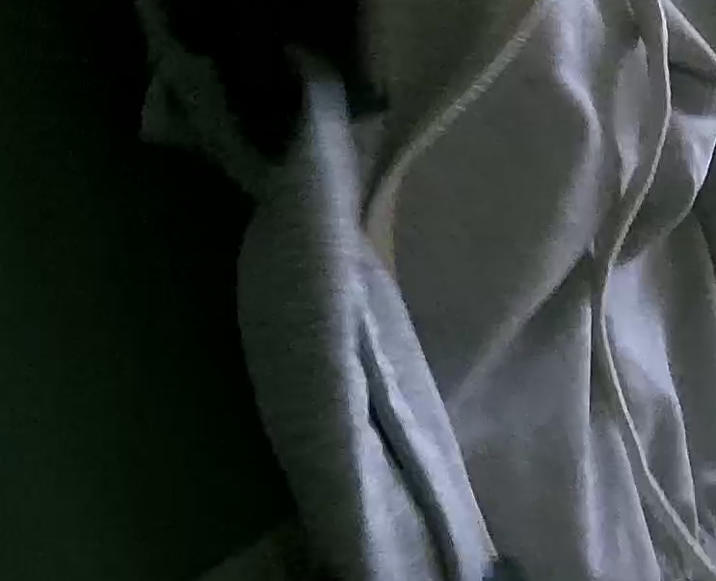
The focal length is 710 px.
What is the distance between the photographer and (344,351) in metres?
0.122

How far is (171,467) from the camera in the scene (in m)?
0.144

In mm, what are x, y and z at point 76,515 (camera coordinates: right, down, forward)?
(-56, 42, 127)

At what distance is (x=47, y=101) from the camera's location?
0.498 ft

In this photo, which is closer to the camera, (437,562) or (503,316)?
(437,562)

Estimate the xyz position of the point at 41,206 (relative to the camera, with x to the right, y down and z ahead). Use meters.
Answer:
(-0.068, -0.020, 0.144)

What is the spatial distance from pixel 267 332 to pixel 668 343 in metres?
0.241

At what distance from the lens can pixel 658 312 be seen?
12.16 inches

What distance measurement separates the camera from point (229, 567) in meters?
0.143

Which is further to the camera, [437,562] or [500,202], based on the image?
[500,202]

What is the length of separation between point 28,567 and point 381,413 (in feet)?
0.241

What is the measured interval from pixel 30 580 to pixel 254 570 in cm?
5.1

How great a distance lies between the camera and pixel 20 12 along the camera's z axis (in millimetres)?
153

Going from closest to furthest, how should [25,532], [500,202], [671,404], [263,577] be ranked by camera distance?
[25,532]
[263,577]
[500,202]
[671,404]

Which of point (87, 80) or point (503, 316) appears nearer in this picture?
point (87, 80)

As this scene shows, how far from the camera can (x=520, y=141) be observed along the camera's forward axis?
19.0cm

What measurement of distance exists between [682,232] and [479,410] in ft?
0.710

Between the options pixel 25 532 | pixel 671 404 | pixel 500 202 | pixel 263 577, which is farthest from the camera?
pixel 671 404

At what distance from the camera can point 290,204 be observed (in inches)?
5.52

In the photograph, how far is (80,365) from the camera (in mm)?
139

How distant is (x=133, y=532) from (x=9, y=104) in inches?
3.86

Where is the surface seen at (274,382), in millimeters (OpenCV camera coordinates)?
(-15, 16, 130)

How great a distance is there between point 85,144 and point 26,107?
0.056ft
